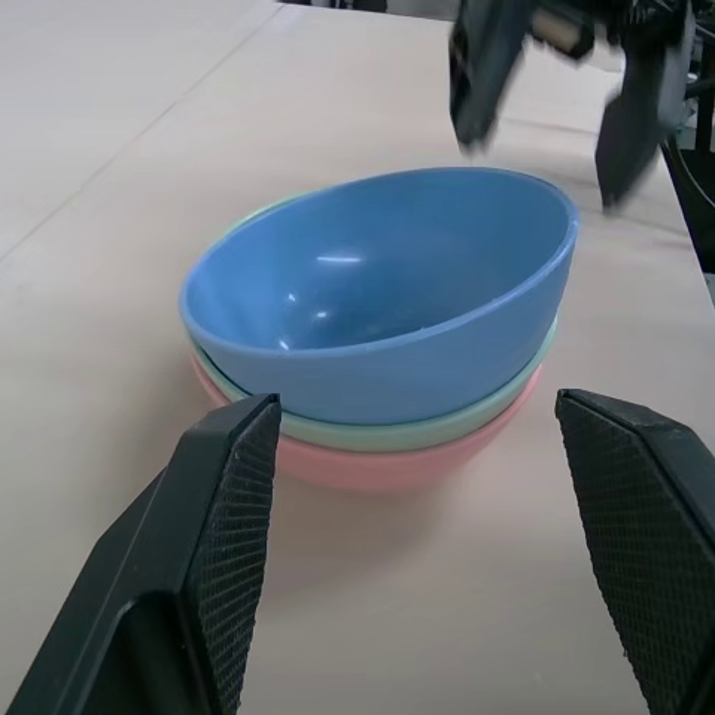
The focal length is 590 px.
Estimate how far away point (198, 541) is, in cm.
6.3
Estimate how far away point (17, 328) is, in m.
0.27
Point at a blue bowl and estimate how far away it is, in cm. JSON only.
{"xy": [331, 306], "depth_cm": 25.4}
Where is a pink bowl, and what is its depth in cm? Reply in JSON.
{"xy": [374, 472], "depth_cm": 18.2}
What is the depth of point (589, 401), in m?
0.09
